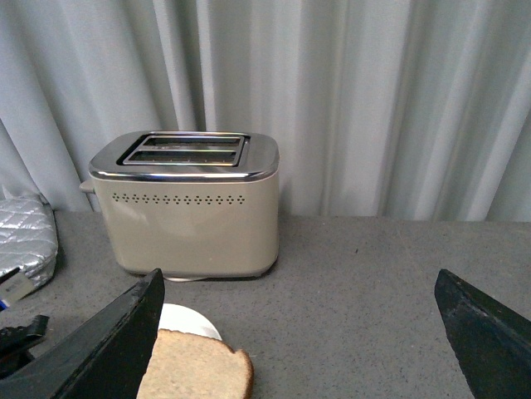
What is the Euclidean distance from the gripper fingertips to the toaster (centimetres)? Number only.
33.2
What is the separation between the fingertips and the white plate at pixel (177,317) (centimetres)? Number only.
36.7
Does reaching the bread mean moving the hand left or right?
left
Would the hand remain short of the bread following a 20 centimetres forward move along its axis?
no
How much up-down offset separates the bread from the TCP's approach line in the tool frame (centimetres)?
down 24.6
